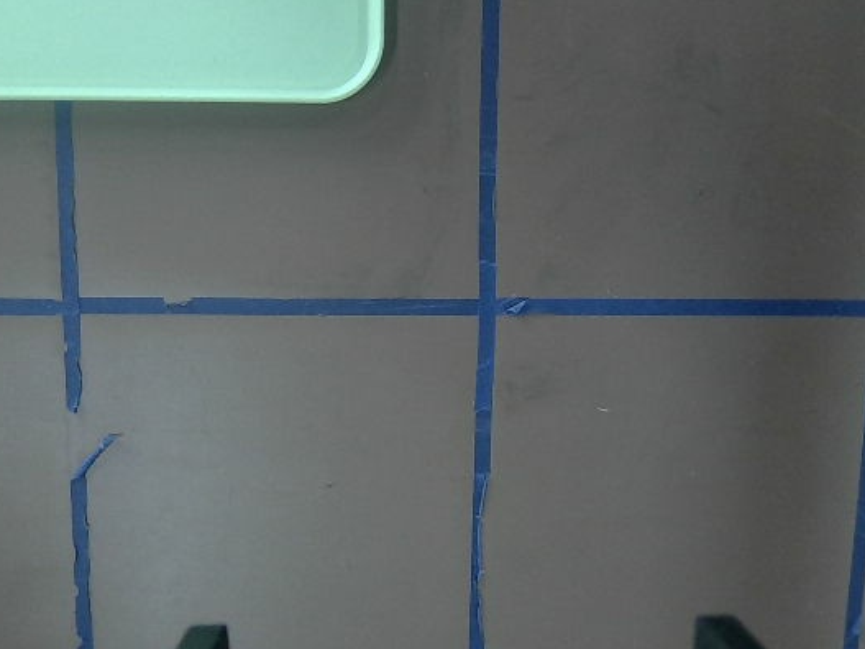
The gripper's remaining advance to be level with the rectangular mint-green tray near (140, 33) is 28.0cm.
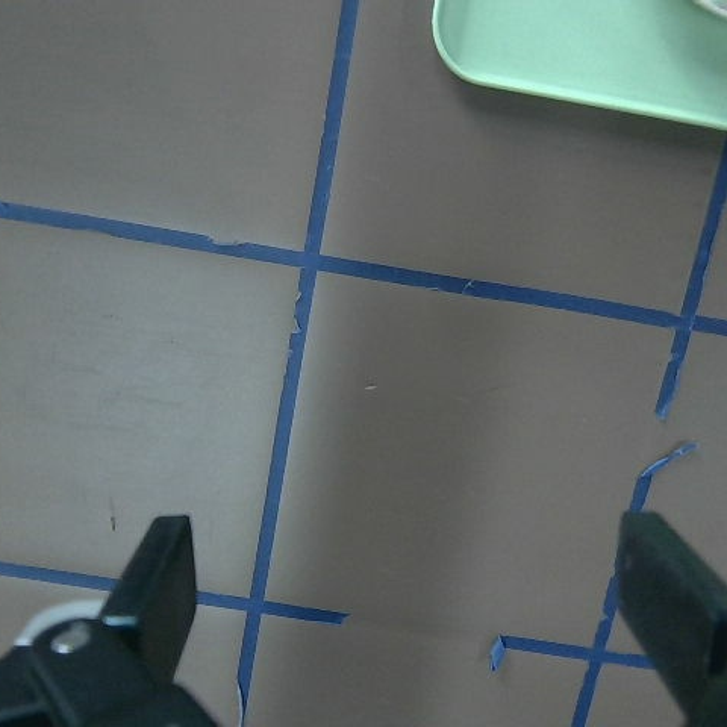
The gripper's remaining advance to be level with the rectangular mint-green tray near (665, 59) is 29.1cm.
